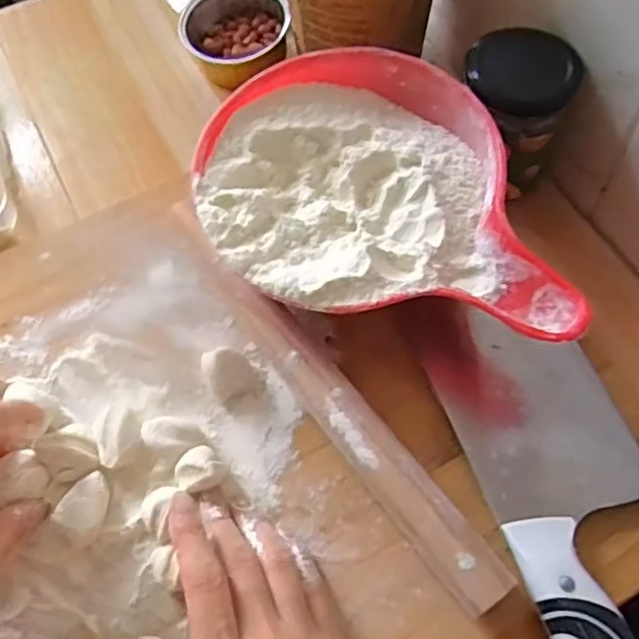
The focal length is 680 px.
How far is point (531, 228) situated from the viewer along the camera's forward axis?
16.87 inches

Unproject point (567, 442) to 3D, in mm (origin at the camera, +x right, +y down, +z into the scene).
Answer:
(127, 63, 348)

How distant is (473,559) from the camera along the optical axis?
0.305 metres

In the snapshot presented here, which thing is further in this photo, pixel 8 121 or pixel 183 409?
pixel 8 121

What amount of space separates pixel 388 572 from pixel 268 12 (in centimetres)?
40.6

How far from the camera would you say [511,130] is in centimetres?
38.3

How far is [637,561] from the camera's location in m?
0.326

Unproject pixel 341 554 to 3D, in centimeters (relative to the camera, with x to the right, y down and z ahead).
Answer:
(1.1, 11.5, 33.2)

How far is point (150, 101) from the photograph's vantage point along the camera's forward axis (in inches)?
20.03

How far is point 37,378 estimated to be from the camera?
1.250 feet

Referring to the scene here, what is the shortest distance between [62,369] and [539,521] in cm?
26.7

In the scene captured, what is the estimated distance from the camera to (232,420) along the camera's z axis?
0.365m

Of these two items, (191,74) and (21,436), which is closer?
(21,436)

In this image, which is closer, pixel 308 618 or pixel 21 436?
pixel 308 618

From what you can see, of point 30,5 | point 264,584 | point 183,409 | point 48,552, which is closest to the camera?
point 264,584

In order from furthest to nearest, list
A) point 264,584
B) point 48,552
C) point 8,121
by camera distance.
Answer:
point 8,121, point 48,552, point 264,584

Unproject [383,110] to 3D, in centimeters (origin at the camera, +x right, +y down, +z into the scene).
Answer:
(3.9, -12.7, 41.3)

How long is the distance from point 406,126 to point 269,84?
0.278 ft

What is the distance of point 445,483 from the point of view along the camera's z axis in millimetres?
347

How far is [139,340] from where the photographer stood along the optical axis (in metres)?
0.392

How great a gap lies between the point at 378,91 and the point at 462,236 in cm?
11.2

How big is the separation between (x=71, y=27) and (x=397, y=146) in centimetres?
32.5

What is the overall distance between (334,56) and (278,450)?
23.0 centimetres
